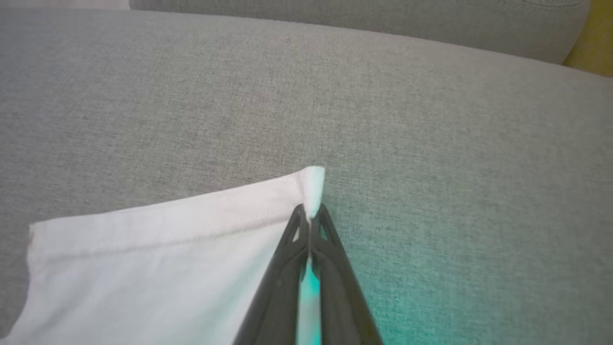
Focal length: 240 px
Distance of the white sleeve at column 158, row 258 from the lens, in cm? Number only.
9.4
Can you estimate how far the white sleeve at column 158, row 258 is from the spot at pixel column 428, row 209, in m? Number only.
0.115
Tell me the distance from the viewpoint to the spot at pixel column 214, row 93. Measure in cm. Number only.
12.3
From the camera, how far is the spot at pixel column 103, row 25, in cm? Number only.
15.0
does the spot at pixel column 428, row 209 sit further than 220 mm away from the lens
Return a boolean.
false
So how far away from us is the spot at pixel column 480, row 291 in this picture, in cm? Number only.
9.4
